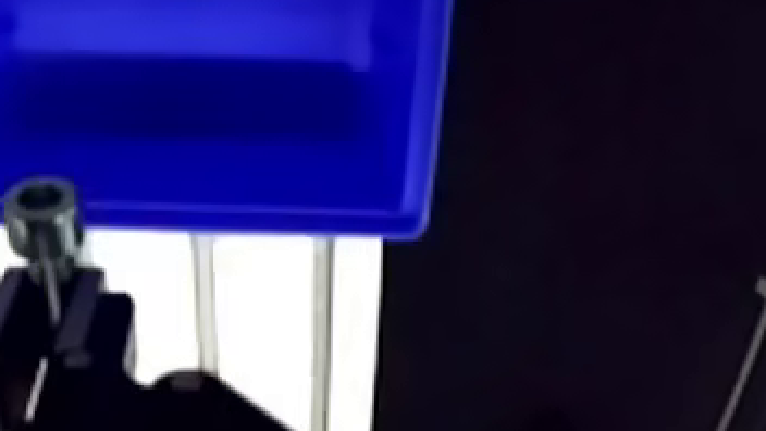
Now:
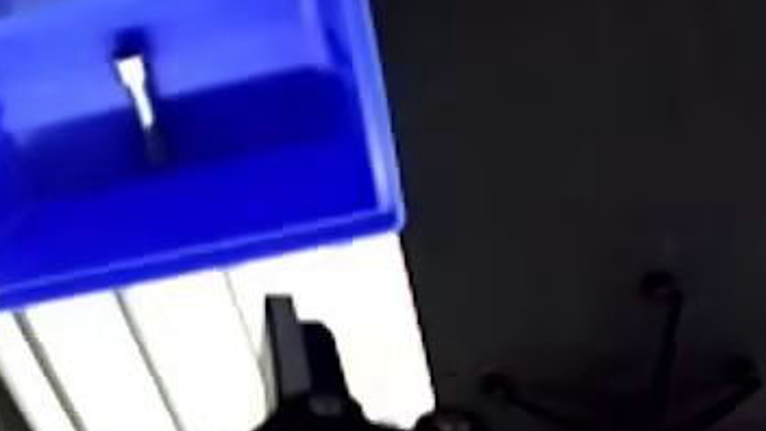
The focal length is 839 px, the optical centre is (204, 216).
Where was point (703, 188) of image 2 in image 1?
[616, 339]
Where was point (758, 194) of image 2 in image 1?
[667, 357]
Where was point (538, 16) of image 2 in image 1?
[497, 134]
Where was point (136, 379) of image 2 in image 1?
hidden
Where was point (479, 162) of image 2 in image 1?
[405, 263]
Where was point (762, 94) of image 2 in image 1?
[694, 260]
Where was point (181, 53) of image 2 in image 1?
[221, 13]
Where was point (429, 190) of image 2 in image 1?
hidden
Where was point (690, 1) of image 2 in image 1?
[647, 154]
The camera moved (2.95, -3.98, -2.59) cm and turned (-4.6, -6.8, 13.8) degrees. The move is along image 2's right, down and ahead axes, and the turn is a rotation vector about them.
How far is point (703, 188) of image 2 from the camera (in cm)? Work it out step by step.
In image 1: (616, 339)
Lens distortion: too large to triangulate
Depth by eye: about 139.3 cm
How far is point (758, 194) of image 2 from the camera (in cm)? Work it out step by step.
In image 1: (667, 357)
Lens distortion: too large to triangulate
Depth by eye: about 140.5 cm
